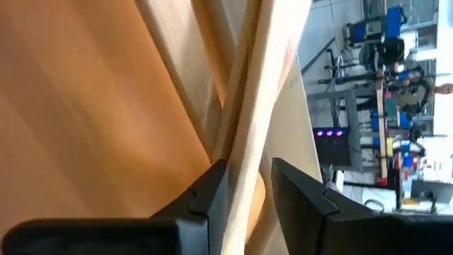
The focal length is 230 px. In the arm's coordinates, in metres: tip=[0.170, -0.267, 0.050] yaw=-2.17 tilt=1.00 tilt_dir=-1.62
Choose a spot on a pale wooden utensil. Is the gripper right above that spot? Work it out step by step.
Pale wooden utensil: at (248, 106)
Where the gripper would land: (167, 160)
Gap right in the image ≈ -0.014 m (measured in the arm's xy plane; from this camera angle, the point appears right of the landing spot)
Gap up in the image ≈ 0.026 m
Image right, in the arm's axes = (cos(yaw), sin(yaw)) = (cos(-2.17), sin(-2.17)) = (-0.564, -0.826)
Image up, in the arm's axes = (-sin(yaw), cos(yaw)) = (0.826, -0.564)
Move = gap right · image right + gap up · image up = -0.014 · (-0.564, -0.826) + 0.026 · (0.826, -0.564) = (0.029, -0.003) m
Target = tip + move = (0.170, -0.267) + (0.029, -0.003) = (0.199, -0.270) m
Length of the move = √(0.029² + (-0.003)²) = 0.029 m
Lined up (within 0.02 m)? 0.029 ≥ 0.02, so no
